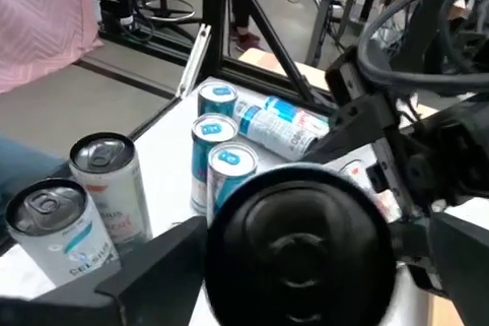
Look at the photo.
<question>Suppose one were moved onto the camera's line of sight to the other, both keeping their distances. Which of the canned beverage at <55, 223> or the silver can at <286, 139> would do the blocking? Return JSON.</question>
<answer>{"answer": "the canned beverage"}</answer>
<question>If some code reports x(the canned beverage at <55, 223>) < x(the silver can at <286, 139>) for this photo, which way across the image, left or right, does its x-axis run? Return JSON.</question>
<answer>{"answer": "right"}</answer>
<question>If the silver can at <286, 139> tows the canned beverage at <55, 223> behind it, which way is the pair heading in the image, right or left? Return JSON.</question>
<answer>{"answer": "right"}</answer>
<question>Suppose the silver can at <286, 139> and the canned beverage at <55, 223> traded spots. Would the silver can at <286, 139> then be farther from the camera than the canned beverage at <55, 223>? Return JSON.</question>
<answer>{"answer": "no"}</answer>
